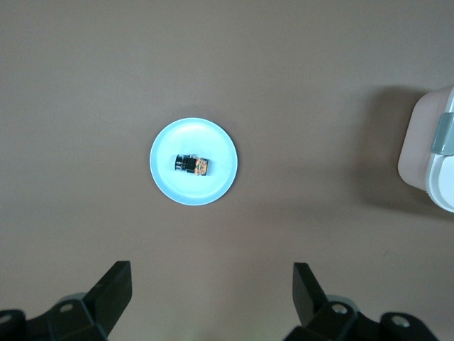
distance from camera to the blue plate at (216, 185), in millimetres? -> It's about 599 millimetres away.
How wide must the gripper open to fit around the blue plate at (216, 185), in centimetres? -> Around 18.8 centimetres, I'd say.
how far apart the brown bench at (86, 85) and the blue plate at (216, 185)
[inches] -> It's about 13.8 inches.
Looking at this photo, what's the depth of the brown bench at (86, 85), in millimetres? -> 583 millimetres, roughly.
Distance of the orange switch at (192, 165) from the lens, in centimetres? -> The orange switch at (192, 165) sits about 56.8 centimetres away.
